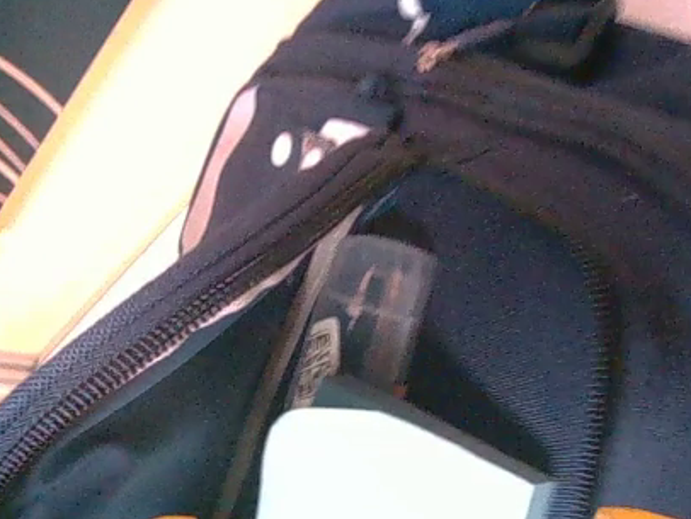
lens-to-surface at (434, 278) distance (mm) = 198
lens-to-surface at (433, 472) distance (mm) = 170
lens-to-surface at (118, 31) distance (mm) = 474
lens-to-surface at (269, 172) distance (mm) = 333
lens-to-surface at (448, 427) distance (mm) = 177
lens-to-surface at (528, 443) distance (mm) = 159
the surface at (625, 399) z-depth (mm) = 148
3D distance between the surface at (118, 31) and the surface at (433, 472) (mm) = 410
